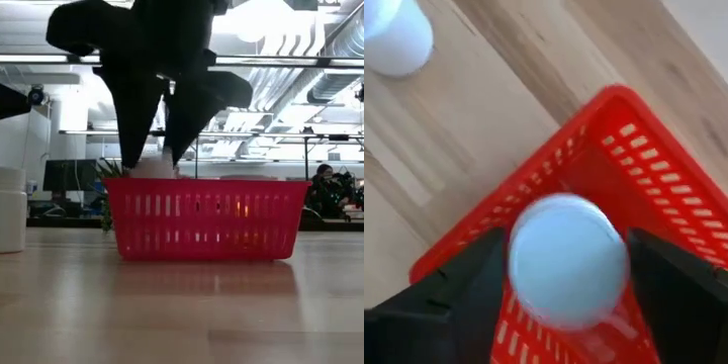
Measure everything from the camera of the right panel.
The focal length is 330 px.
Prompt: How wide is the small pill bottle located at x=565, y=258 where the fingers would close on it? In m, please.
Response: Close to 0.036 m.

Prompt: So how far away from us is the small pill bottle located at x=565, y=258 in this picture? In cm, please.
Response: I'd estimate 9.9 cm.

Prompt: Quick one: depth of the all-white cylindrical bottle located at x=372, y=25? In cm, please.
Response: That's 12.5 cm.

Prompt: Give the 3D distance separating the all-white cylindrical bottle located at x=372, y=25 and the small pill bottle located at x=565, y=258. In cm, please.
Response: Looks like 11.3 cm.

